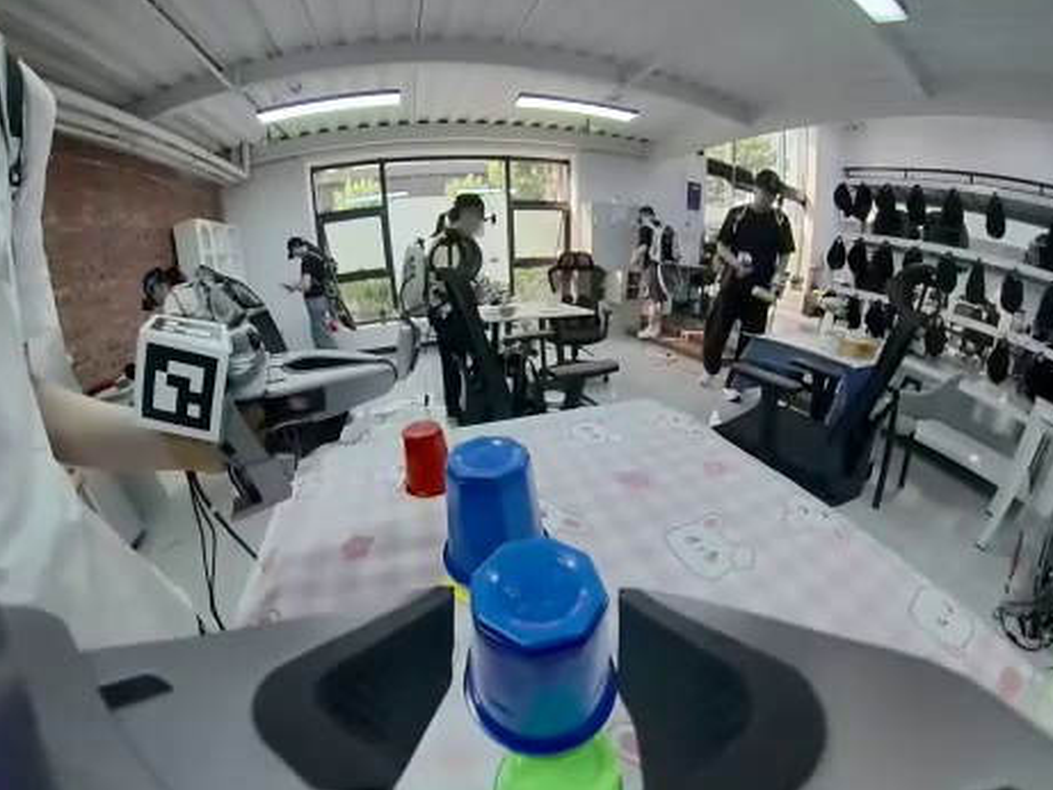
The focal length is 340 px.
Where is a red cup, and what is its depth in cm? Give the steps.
Location: (425, 453)
Opposite edges: (423, 421), (428, 496)
Apparent size = sqrt((428 - 423)^2 + (496 - 421)^2) = 75 px
True size: about 9.1 cm
Depth = focal length * true size / apparent size = 340 * 9.1 / 75 = 41.3 cm
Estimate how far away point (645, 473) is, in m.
0.436
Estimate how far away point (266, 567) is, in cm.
29.8
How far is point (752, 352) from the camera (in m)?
1.873
